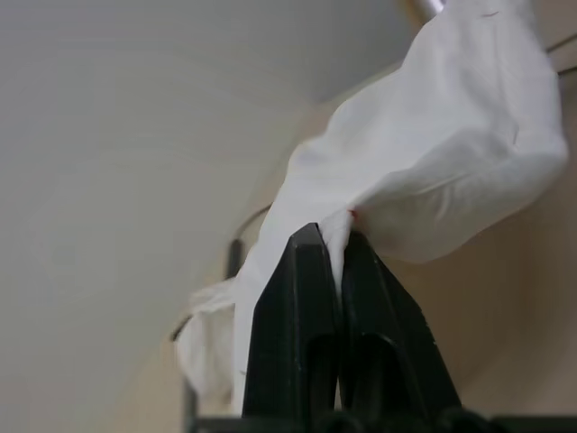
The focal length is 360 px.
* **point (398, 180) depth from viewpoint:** 8.8 cm
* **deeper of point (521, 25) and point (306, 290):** Point (521, 25)
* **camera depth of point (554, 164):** 9.8 cm
